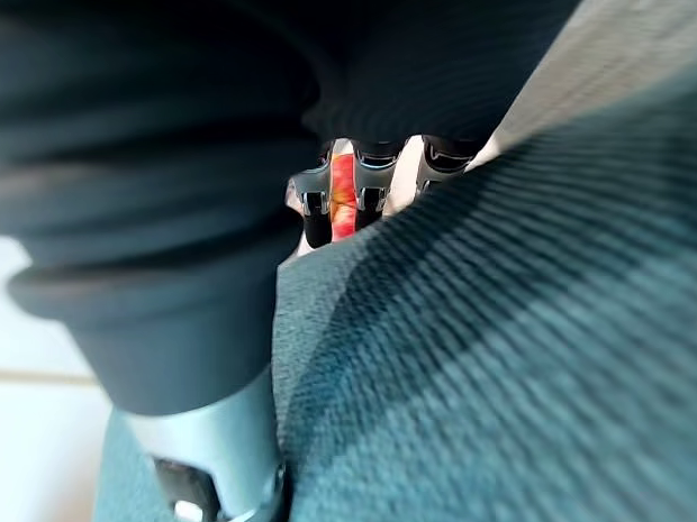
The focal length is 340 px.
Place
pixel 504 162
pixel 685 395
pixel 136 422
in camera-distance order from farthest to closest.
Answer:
pixel 504 162 → pixel 136 422 → pixel 685 395

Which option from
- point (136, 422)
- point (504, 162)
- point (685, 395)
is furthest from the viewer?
point (504, 162)

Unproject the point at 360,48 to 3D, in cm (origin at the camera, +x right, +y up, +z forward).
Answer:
(0.2, 4.0, 6.5)

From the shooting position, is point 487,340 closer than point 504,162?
Yes

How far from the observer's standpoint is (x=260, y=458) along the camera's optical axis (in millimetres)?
66

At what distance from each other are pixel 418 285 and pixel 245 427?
0.155 feet

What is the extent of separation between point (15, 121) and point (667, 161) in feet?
0.322

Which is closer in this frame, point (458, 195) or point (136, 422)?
point (136, 422)

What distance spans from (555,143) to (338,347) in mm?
71

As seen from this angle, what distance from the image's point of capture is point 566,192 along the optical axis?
7.1cm

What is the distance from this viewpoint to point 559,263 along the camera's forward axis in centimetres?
6.3

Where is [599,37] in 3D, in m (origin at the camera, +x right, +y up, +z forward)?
(0.117, 0.104, 0.162)

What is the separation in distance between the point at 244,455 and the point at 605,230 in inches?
3.05

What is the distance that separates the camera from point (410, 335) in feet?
0.247

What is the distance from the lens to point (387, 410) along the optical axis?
6.5 centimetres

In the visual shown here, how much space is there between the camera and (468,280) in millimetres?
73

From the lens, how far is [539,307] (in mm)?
61

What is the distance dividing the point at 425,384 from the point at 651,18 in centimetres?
18.9

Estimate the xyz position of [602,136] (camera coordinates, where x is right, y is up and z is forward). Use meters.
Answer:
(0.054, 0.027, 0.075)

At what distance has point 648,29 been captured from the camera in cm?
14.5

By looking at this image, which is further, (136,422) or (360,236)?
(360,236)

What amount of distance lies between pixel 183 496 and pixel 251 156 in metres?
0.064

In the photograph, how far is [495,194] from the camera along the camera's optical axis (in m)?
0.081
